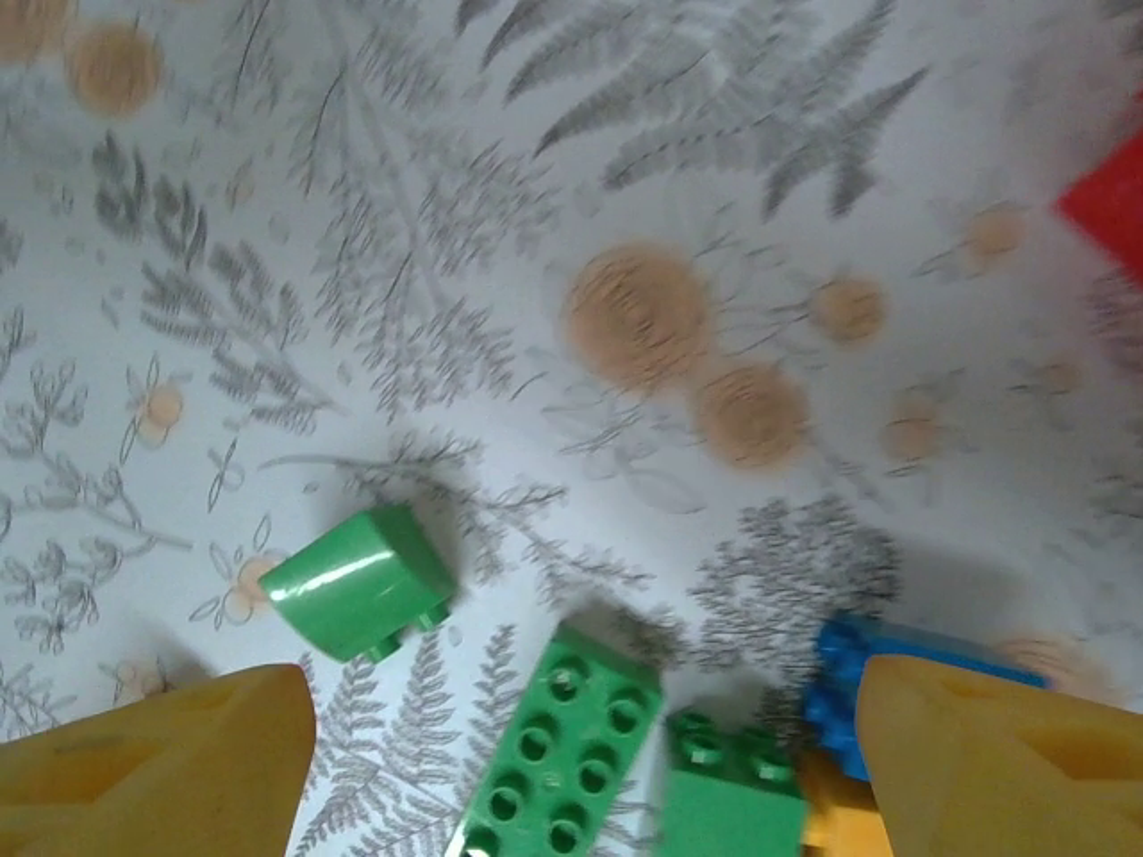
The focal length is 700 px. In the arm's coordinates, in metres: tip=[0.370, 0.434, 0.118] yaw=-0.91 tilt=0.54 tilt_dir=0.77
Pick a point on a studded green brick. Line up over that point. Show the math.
Studded green brick: at (733, 802)
Going straight down, the gripper lands at: (605, 595)
Offset right in the picture ≈ 0.028 m
Offset up in the picture ≈ -0.042 m
Picture right, in the arm's axes = (cos(yaw), sin(yaw)) = (cos(-0.91), sin(-0.91)) = (0.614, -0.790)
Picture up, in the arm's axes = (-sin(yaw), cos(yaw)) = (0.790, 0.614)
Move = offset right · picture right + offset up · picture up = 0.028 · (0.614, -0.790) + (-0.042) · (0.790, 0.614) = (-0.016, -0.048) m
Goal = tip + move = (0.370, 0.434) + (-0.016, -0.048) = (0.354, 0.386) m
Length of the move = √((-0.016)² + (-0.048)²) = 0.051 m
Lined up before the move (within 0.02 m)? 0.051 ≥ 0.02, so no
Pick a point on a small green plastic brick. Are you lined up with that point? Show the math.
Small green plastic brick: at (590, 706)
Going straight down, the gripper lands at: (605, 595)
Offset right in the picture ≈ -0.005 m
Offset up in the picture ≈ -0.024 m
Picture right, in the arm's axes = (cos(yaw), sin(yaw)) = (cos(-0.91), sin(-0.91)) = (0.614, -0.790)
Picture up, in the arm's axes = (-sin(yaw), cos(yaw)) = (0.790, 0.614)
Move = offset right · picture right + offset up · picture up = -0.005 · (0.614, -0.790) + (-0.024) · (0.790, 0.614) = (-0.022, -0.011) m
Goal = tip + move = (0.370, 0.434) + (-0.022, -0.011) = (0.348, 0.423) m
Length of the move = √((-0.022)² + (-0.011)²) = 0.025 m
Lined up (within 0.02 m)? 0.025 ≥ 0.02, so no
